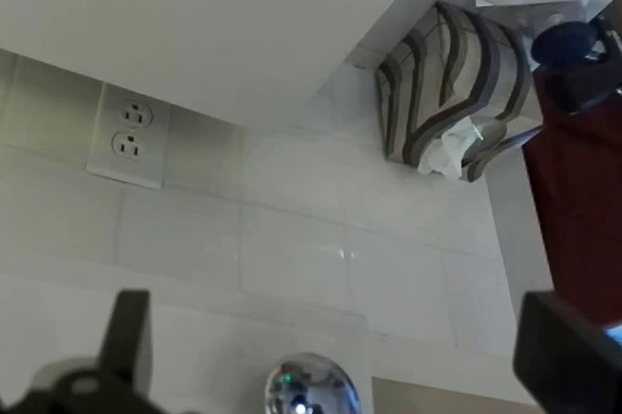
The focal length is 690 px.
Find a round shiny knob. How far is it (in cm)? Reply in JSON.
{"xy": [313, 406], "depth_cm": 21.0}
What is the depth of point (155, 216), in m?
0.622
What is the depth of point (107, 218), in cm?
60.3
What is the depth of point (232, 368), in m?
0.221
